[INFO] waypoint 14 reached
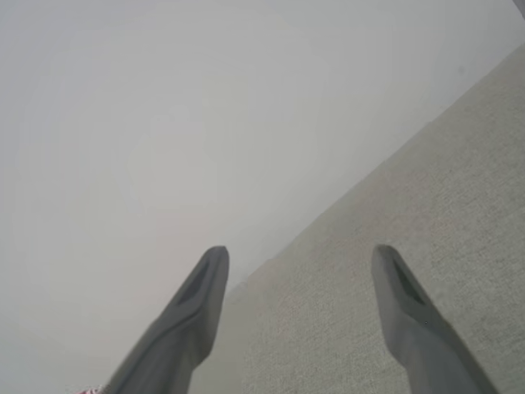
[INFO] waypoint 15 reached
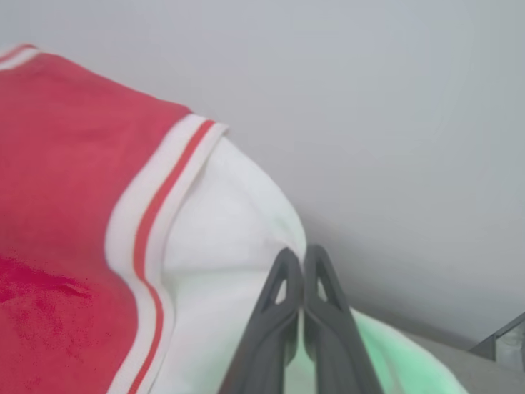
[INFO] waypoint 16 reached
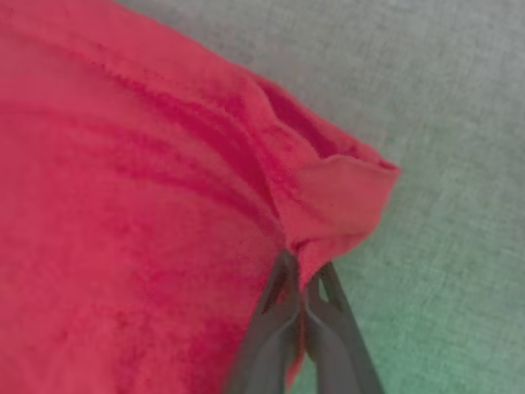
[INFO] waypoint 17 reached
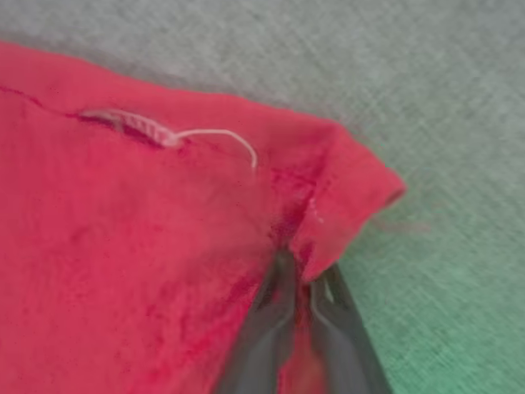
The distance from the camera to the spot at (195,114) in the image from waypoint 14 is 23 in.
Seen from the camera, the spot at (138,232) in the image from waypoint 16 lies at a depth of 5 in.
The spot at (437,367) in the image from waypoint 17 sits 4 in from the camera.
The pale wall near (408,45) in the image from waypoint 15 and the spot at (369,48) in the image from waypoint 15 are 1 in apart.
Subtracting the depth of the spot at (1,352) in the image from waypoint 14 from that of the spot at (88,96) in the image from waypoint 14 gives -11 in.
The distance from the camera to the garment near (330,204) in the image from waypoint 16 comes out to 4 in.
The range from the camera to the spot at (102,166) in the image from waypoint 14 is 25 in.
